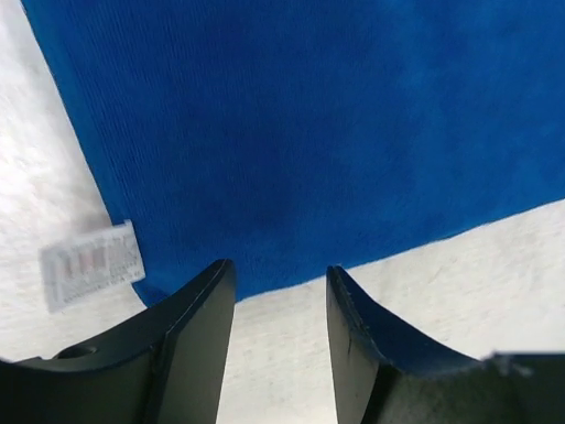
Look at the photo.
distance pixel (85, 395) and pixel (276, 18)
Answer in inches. My estimate is 5.5 inches.
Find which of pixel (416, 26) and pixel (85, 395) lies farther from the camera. I think pixel (416, 26).
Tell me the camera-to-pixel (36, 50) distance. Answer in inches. It's 5.5 inches away.
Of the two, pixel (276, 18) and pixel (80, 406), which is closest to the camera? That's pixel (80, 406).
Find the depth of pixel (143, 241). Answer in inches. 6.9 inches from the camera.
